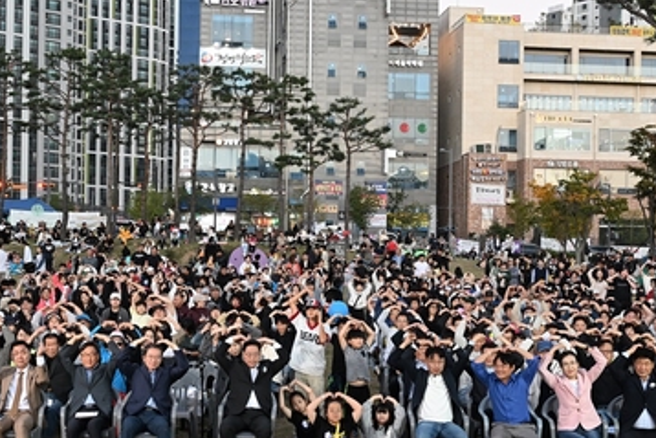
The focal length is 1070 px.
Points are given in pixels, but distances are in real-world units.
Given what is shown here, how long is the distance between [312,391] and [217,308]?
14.4 ft

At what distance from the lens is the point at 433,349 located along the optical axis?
399 inches

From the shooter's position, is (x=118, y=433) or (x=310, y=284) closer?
(x=118, y=433)

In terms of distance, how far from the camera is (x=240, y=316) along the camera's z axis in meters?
13.2

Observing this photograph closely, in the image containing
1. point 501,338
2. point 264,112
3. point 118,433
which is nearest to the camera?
point 118,433

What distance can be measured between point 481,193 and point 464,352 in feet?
143

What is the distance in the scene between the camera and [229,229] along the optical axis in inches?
2564

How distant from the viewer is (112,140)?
197ft

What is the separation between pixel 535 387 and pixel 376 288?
905 centimetres

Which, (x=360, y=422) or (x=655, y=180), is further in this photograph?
(x=655, y=180)

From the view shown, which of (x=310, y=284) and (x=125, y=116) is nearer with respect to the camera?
(x=310, y=284)

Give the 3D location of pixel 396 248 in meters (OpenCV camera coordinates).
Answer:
(2.66, 1.15, 41.48)

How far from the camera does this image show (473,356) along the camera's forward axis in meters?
11.1

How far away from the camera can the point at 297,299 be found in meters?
14.2

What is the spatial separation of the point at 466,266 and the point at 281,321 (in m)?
35.4

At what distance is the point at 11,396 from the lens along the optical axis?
10214 millimetres

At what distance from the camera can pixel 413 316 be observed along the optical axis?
1326 centimetres

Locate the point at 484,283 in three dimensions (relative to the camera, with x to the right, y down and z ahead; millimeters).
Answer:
(3029, 1246, 20707)

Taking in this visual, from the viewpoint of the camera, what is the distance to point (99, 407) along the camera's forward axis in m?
10.1

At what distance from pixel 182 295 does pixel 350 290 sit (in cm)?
356

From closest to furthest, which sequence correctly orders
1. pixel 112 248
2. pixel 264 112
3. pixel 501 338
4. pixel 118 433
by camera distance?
pixel 118 433 < pixel 501 338 < pixel 112 248 < pixel 264 112

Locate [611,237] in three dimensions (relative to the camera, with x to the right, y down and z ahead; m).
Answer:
(20.04, 1.33, 76.13)

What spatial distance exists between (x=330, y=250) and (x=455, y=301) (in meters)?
30.4
